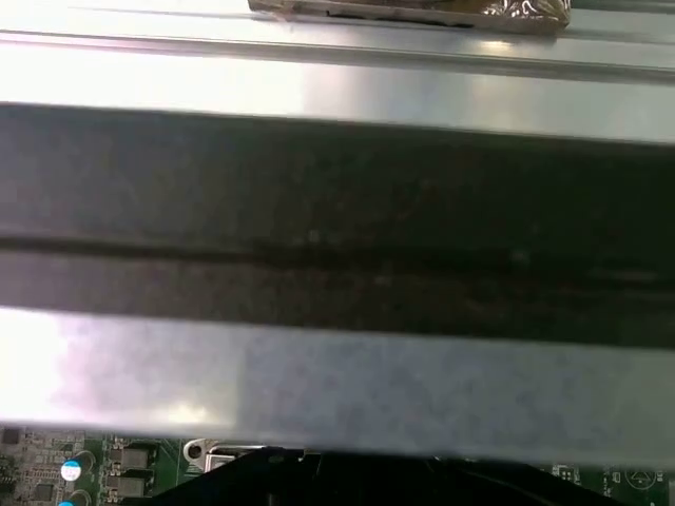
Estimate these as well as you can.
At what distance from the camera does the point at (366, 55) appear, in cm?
The point at (366, 55) sits about 21.0 cm away.

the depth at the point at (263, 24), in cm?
21.2 cm.

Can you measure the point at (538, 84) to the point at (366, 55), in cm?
Looks like 8.8 cm.

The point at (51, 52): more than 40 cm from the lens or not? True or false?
false

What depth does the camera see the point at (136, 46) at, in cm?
It's 21.1 cm away.

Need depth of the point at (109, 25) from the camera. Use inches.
I'd estimate 8.3 in.

